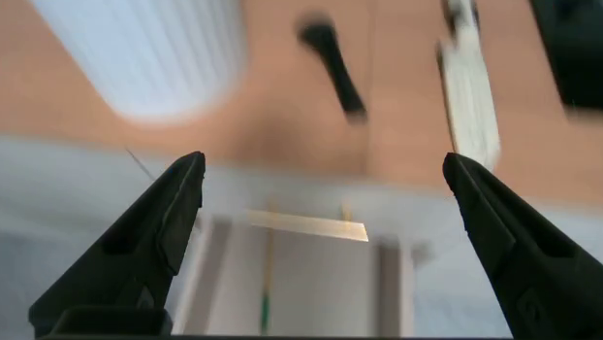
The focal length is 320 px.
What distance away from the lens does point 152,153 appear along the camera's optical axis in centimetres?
30.4

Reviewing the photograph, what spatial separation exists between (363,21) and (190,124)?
260 mm

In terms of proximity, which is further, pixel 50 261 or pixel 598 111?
pixel 50 261

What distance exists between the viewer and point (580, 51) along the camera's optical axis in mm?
388

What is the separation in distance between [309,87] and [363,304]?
0.452m

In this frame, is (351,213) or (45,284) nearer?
(351,213)

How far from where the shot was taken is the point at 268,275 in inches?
25.02

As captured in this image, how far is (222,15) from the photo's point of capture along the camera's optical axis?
0.838 feet

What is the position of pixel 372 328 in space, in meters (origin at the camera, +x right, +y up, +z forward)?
(0.133, -0.296, 0.590)

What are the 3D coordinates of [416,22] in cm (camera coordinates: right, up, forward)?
(15.1, 19.3, 41.3)

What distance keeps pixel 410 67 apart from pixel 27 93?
1.382 ft

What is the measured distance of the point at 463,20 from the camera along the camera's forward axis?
0.384m

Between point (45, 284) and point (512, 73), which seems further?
point (45, 284)

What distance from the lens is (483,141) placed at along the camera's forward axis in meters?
0.302

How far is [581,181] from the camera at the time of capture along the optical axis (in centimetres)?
29.7

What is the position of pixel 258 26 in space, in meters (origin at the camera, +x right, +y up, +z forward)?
(-0.053, 0.176, 0.390)

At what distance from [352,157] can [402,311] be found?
313mm

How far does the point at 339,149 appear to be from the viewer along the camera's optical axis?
0.306m

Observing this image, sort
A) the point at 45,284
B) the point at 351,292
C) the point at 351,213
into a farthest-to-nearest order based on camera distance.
the point at 45,284 → the point at 351,292 → the point at 351,213

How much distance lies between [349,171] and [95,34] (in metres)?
0.220

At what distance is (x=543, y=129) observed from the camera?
1.073ft

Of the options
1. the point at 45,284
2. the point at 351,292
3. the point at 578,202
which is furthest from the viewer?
the point at 45,284

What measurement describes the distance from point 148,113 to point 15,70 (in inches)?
8.01
